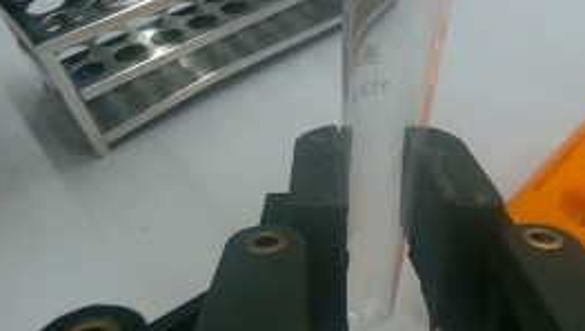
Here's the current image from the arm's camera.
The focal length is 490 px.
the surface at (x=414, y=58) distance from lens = 7.2cm.
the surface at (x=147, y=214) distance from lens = 25.0cm.
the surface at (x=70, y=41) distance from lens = 24.1cm.
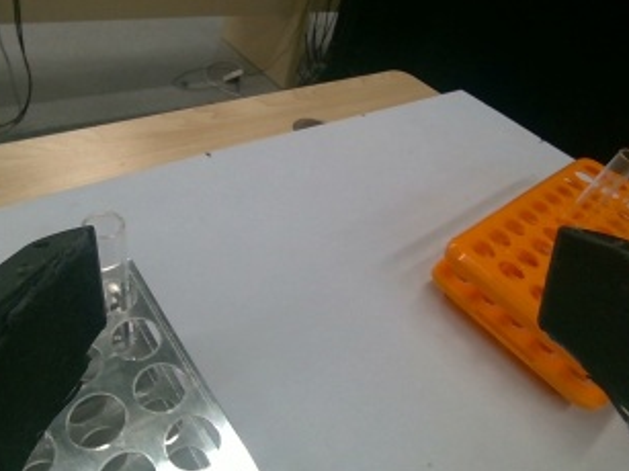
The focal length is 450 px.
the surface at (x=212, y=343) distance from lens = 25.7cm.
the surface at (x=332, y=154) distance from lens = 43.1cm.
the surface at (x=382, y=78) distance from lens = 63.9cm.
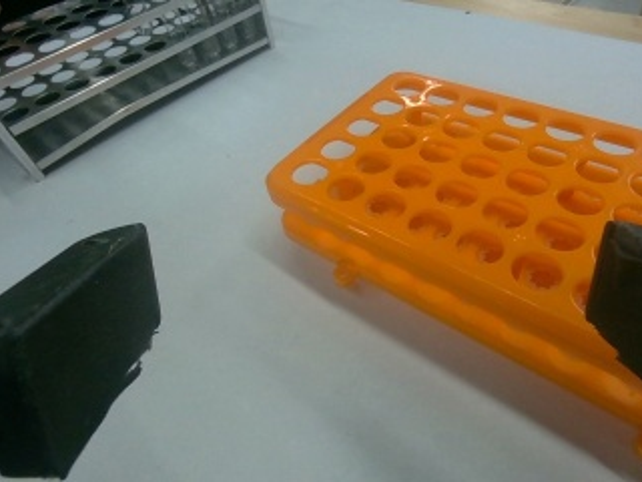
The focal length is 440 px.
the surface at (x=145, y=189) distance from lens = 30.7cm.
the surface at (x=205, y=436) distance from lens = 18.6cm.
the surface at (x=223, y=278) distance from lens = 24.3cm.
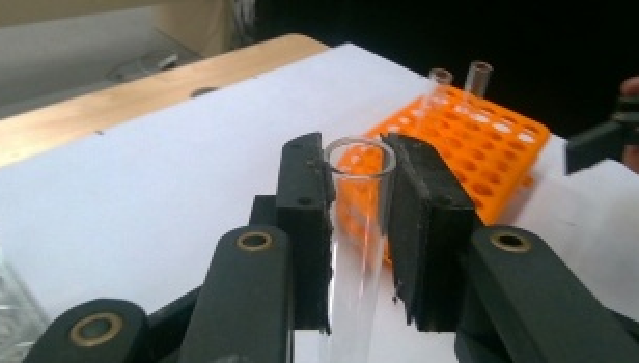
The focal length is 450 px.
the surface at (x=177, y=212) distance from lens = 34.9cm.
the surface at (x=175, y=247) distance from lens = 32.2cm.
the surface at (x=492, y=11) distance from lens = 106.6cm.
